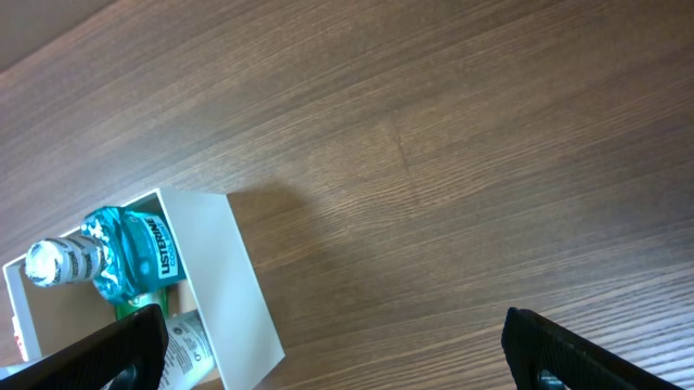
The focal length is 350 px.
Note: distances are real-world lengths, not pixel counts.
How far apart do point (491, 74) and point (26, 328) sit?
492mm

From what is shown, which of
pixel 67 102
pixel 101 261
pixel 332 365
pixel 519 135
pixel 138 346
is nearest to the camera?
pixel 138 346

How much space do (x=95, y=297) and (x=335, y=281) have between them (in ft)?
0.898

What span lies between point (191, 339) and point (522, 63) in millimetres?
373

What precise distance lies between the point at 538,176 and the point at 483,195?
0.051 metres

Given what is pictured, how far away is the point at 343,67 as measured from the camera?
36.7cm

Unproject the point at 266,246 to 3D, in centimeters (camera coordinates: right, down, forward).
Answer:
(-8.3, 5.6, 37.4)

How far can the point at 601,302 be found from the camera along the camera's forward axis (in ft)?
0.987

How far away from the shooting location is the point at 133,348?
79 millimetres

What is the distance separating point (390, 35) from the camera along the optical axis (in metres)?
0.358

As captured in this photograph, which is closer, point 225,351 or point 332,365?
point 225,351

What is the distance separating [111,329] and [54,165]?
1.631ft

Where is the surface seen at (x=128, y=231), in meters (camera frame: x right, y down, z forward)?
(-0.168, 0.029, 0.272)

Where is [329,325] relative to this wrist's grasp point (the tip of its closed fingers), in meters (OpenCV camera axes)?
(-0.015, 0.098, 0.259)

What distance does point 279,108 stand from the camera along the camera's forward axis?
38.1 cm

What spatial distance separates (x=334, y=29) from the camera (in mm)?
372

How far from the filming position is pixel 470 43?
339 mm

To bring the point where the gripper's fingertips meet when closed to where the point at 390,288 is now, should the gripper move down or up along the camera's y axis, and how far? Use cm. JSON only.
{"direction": "down", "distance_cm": 5.8}

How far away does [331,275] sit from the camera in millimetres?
356

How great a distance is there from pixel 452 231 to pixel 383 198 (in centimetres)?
7.3

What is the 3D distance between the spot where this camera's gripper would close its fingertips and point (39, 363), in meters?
0.063

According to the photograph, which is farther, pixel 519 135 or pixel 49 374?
pixel 519 135

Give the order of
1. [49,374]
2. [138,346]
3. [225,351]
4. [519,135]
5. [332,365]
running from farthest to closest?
[332,365], [519,135], [225,351], [138,346], [49,374]

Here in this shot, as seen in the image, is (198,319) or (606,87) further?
(606,87)

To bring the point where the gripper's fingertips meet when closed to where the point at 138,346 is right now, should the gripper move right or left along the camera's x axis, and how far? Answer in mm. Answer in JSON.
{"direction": "left", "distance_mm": 48}

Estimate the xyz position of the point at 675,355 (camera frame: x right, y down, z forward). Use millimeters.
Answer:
(272, 133, 287)

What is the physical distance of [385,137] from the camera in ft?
1.156
